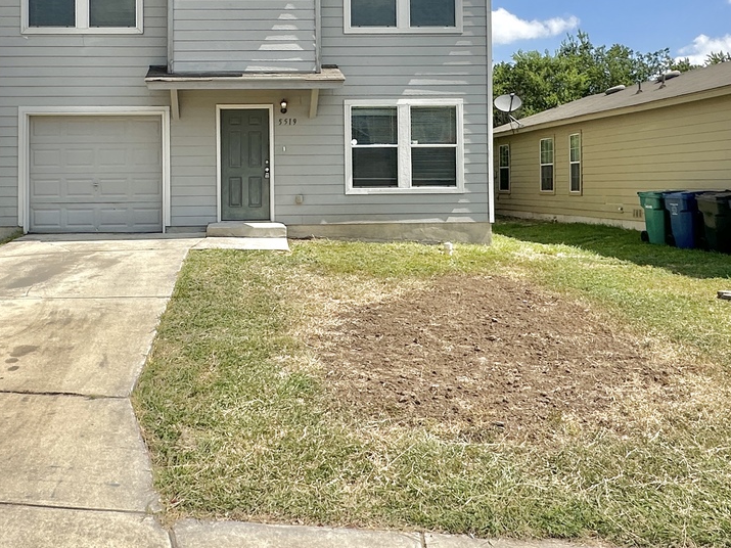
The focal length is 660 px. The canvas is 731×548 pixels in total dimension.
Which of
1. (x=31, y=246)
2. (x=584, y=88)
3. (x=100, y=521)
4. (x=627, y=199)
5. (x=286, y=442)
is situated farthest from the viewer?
(x=584, y=88)

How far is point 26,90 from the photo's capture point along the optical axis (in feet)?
32.0

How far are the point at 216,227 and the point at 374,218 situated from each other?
107 inches

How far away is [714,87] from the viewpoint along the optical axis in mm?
12554

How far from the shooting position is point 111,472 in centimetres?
331

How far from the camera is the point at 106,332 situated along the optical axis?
5.34 meters

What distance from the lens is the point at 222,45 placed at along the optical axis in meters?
10.1

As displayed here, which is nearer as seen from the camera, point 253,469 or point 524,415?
point 253,469

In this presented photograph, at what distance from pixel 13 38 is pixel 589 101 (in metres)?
14.7

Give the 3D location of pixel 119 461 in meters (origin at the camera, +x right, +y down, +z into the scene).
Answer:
(-1.28, 0.96, 3.42)

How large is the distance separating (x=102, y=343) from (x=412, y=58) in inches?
306

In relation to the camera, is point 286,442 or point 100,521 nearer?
point 100,521

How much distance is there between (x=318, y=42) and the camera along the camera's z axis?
10554 millimetres

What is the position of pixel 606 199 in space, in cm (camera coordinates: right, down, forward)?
(553, -187, 1647)

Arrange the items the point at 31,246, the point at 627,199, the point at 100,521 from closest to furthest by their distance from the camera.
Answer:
the point at 100,521 → the point at 31,246 → the point at 627,199

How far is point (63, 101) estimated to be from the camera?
9.92 meters

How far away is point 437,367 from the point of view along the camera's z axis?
4.93 m

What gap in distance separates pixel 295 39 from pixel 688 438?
8354 mm

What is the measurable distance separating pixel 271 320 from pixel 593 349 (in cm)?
255

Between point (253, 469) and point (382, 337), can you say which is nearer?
point (253, 469)

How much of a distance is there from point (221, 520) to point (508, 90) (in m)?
39.9

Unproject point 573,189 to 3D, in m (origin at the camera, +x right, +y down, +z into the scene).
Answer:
(5.23, -2.30, 17.94)

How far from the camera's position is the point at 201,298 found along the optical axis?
20.9 feet
